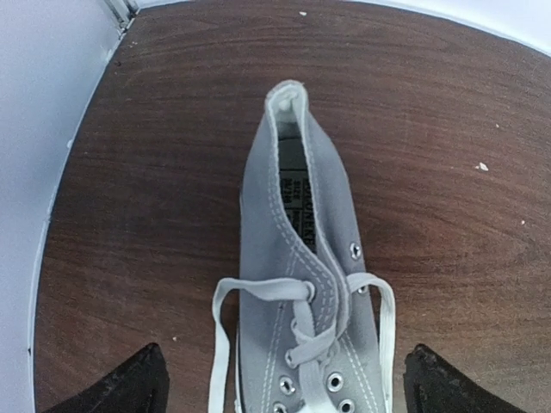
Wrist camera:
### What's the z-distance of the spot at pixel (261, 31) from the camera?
23.3 cm

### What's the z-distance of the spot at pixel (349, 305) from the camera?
12.1 cm

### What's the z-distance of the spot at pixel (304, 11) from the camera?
23.6 cm

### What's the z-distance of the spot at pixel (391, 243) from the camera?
18.0 cm

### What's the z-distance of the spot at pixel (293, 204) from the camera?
13.5 cm

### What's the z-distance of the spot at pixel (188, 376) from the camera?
16.9 cm

